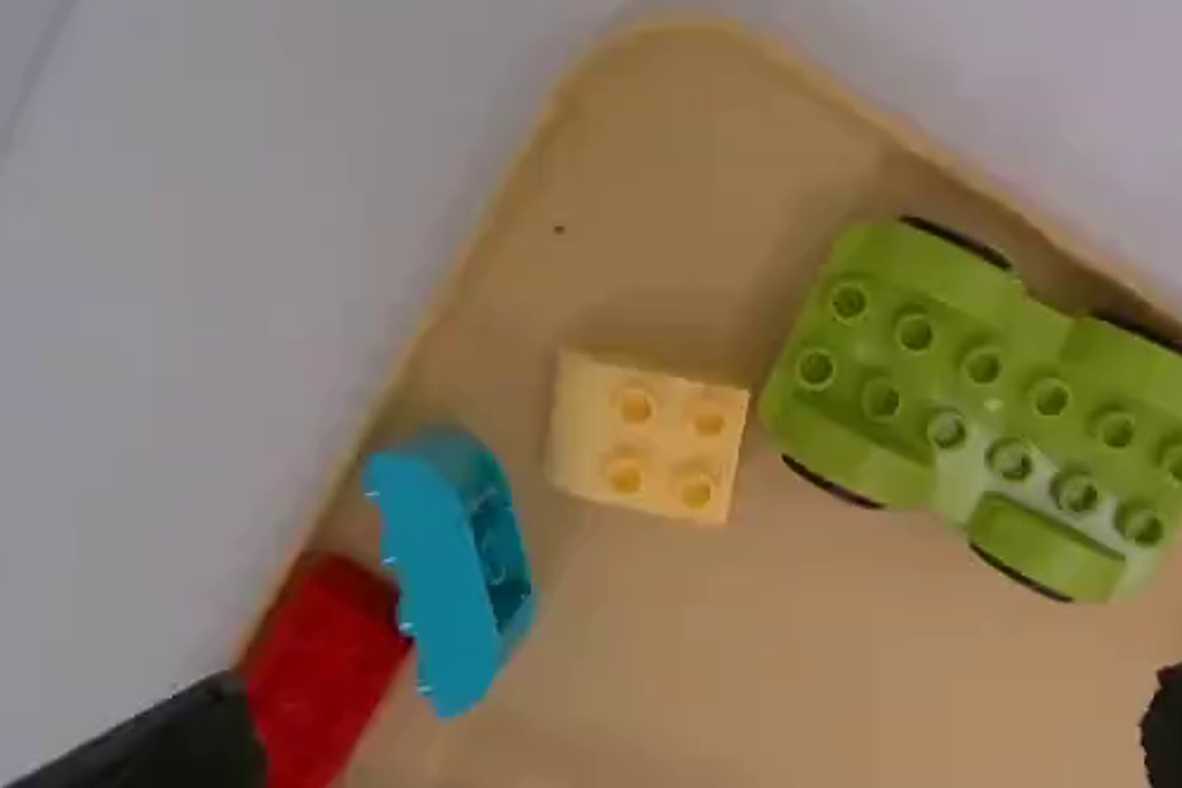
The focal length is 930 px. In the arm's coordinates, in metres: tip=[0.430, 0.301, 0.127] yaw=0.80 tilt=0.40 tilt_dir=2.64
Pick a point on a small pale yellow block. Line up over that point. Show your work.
Small pale yellow block: pixel (642, 437)
Where the gripper would land: (766, 479)
Error right in the image ~ -0.028 m
Error up in the image ~ 0.013 m
Image right, in the arm's axes = (cos(yaw), sin(yaw)) = (cos(0.80), sin(0.80)) = (0.697, 0.717)
Image up, in the arm's axes = (-sin(yaw), cos(yaw)) = (-0.717, 0.697)
Move = error right * image right + error up * image up = -0.028 * (0.697, 0.717) + 0.013 * (-0.717, 0.697) = (-0.029, -0.011) m
Target = tip + move = (0.430, 0.301) + (-0.029, -0.011) = (0.401, 0.290) m
Distance to move = sqrt((-0.029)**2 + (-0.011)**2) = 0.031 m
Lined up before the move (within 0.02 m)? 0.031 >= 0.02, so no
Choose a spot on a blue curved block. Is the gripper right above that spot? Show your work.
Blue curved block: pixel (454, 548)
Where the gripper would land: (766, 479)
Error right in the image ~ -0.072 m
Error up in the image ~ -0.012 m
Image right, in the arm's axes = (cos(yaw), sin(yaw)) = (cos(0.80), sin(0.80)) = (0.697, 0.717)
Image up, in the arm's axes = (-sin(yaw), cos(yaw)) = (-0.717, 0.697)
Move = error right * image right + error up * image up = -0.072 * (0.697, 0.717) + (-0.012) * (-0.717, 0.697) = (-0.042, -0.060) m
Target = tip + move = (0.430, 0.301) + (-0.042, -0.060) = (0.388, 0.241) m
Distance to move = sqrt((-0.042)**2 + (-0.060)**2) = 0.073 m
Lined up (within 0.02 m)? 0.073 >= 0.02, so no
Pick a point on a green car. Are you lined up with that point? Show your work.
Green car: pixel (1062, 435)
Where the gripper would land: (766, 479)
Error right in the image ~ 0.067 m
Error up in the image ~ 0.015 m
Image right, in the arm's axes = (cos(yaw), sin(yaw)) = (cos(0.80), sin(0.80)) = (0.697, 0.717)
Image up, in the arm's axes = (-sin(yaw), cos(yaw)) = (-0.717, 0.697)
Move = error right * image right + error up * image up = 0.067 * (0.697, 0.717) + 0.015 * (-0.717, 0.697) = (0.036, 0.058) m
Target = tip + move = (0.430, 0.301) + (0.036, 0.058) = (0.466, 0.359) m
Distance to move = sqrt(0.036**2 + 0.058**2) = 0.068 m
Lined up (within 0.02 m)? 0.068 >= 0.02, so no
